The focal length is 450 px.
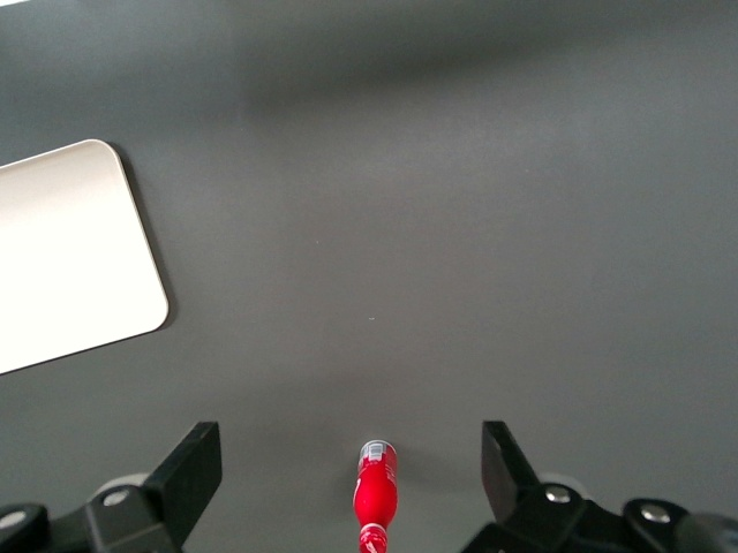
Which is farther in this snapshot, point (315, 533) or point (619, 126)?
point (315, 533)

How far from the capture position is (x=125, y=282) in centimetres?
61.1

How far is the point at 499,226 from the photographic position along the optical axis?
597mm

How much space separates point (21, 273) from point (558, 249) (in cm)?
74.1

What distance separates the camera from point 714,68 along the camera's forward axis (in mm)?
570

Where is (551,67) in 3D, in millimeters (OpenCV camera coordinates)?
(231, -273, 574)

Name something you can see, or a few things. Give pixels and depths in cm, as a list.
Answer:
- bottle [375,497]: 50.6 cm

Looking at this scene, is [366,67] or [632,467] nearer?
[366,67]

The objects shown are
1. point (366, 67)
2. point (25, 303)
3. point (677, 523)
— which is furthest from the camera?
point (25, 303)

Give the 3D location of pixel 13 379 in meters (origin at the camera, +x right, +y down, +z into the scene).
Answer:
(-0.518, 0.147, 0.631)

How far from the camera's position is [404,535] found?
25.53 inches

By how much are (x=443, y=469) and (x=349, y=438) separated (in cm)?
14.2

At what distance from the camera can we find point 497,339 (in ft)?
2.01

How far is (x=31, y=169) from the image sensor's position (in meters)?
0.60

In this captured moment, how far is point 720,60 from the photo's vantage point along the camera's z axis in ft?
1.87

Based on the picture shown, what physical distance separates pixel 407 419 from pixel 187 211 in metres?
0.42

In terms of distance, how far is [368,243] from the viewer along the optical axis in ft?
1.98

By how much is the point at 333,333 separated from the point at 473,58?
16.13 inches
